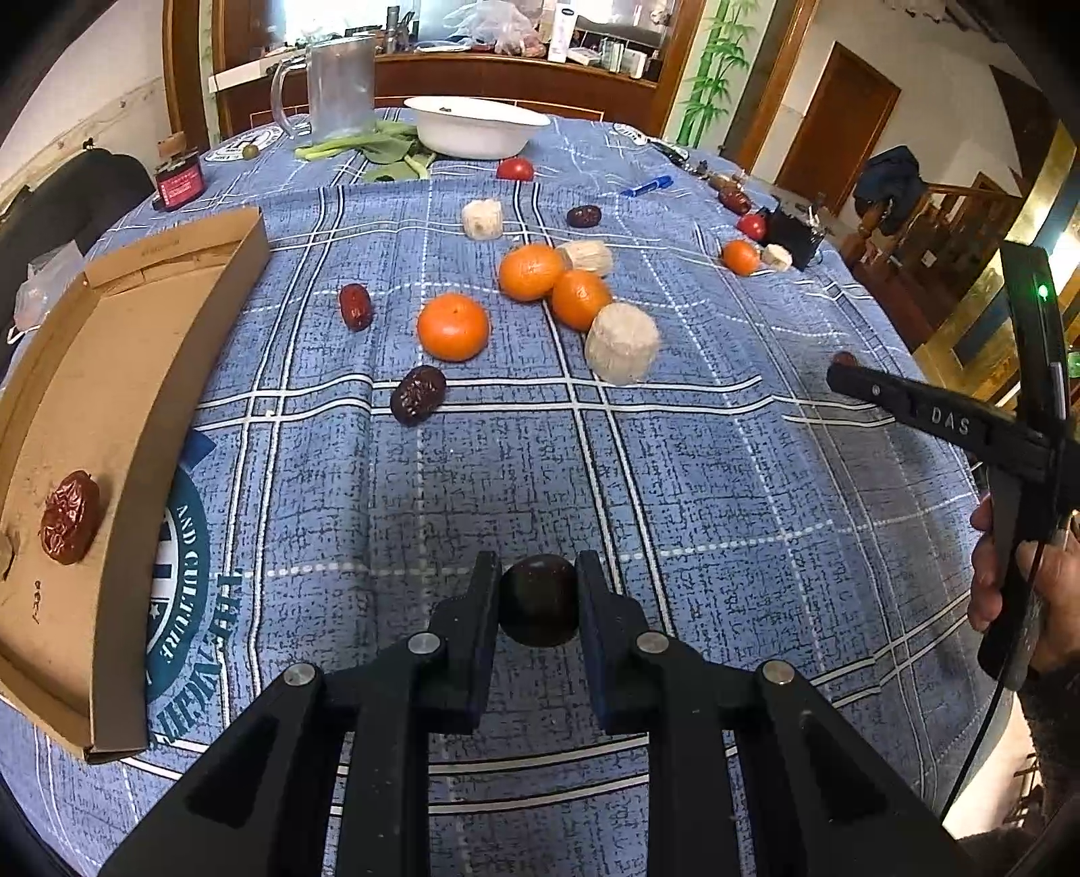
Of the two, the white bowl at (451,126) and the small red date at (354,299), the one nearest the camera is the small red date.
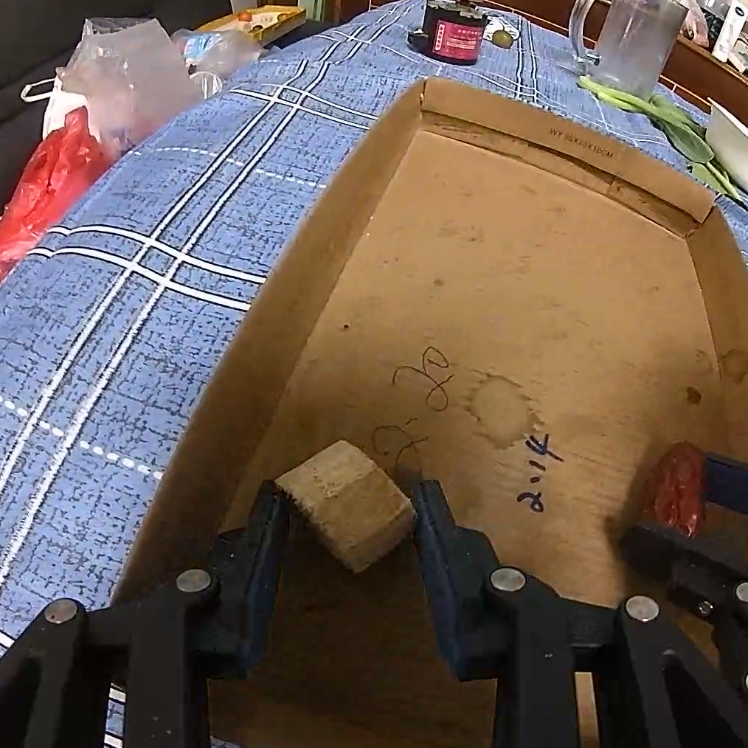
Of the two, the tan block at (355,508) and the cardboard tray at (499,282), the one nearest the camera is the tan block.
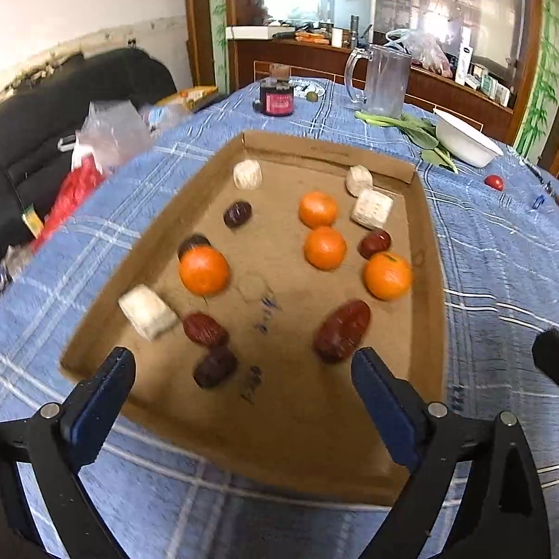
Of the two, the orange at (387,273) and the cardboard tray at (290,422), the one nearest the camera is the cardboard tray.
